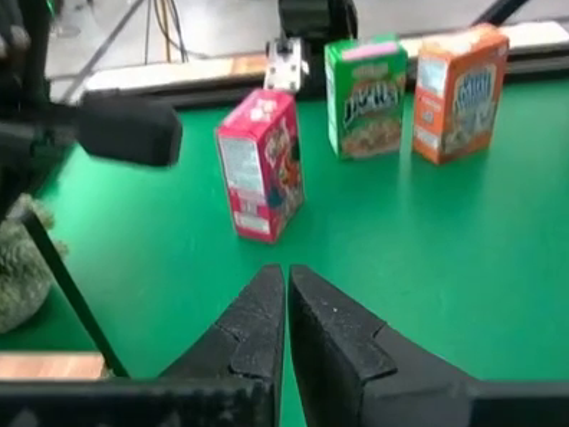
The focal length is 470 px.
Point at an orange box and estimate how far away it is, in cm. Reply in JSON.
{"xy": [463, 56], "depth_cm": 42.3}
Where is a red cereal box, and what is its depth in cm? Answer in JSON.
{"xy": [259, 131], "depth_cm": 37.4}
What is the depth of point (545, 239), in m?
0.396
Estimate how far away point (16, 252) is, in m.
0.354
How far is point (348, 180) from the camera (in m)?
0.497
